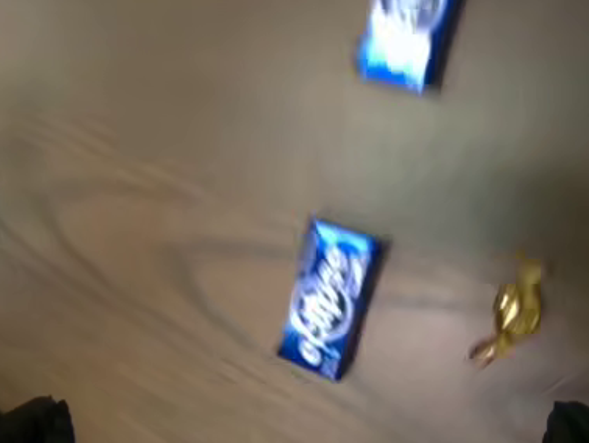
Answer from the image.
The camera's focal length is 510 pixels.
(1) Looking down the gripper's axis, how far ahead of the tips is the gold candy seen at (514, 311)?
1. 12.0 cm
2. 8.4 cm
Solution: 1. 12.0 cm
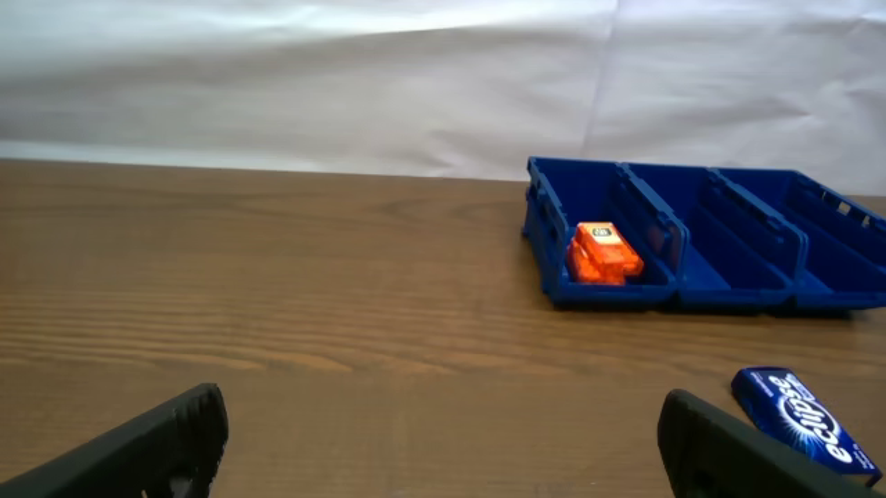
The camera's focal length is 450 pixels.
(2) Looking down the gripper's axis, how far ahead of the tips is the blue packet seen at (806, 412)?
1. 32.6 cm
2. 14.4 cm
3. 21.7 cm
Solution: 2. 14.4 cm
